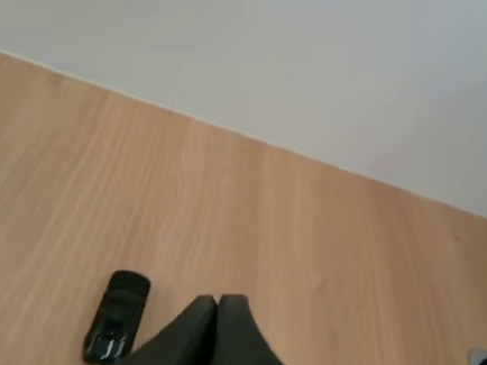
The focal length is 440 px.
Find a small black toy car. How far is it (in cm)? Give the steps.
Pixel: (118, 317)
Opposite edges: (95, 313), (138, 327)
Span in the image = √((138 − 95)² + (327 − 313)²) = 45 px
Physical span ≈ 2.8 cm
Distance from the camera = focal length × physical span ÷ span in the image = 440 × 2.8 ÷ 45 = 27.4 cm
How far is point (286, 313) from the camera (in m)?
0.338
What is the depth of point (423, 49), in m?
0.388
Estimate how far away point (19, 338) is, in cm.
25.3
